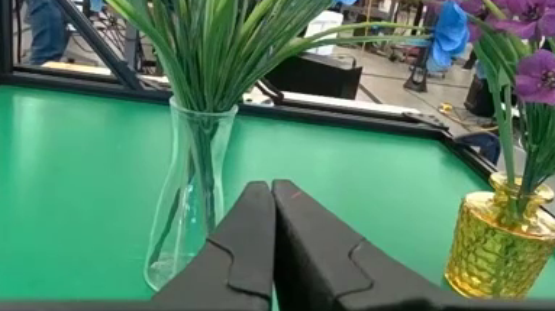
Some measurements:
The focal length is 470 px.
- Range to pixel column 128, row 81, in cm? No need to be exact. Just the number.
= 71
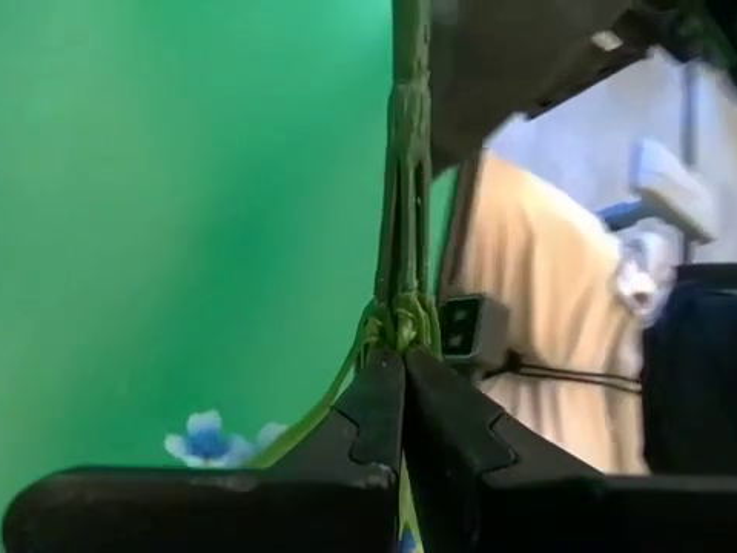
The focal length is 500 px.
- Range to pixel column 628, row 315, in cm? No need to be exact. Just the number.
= 69
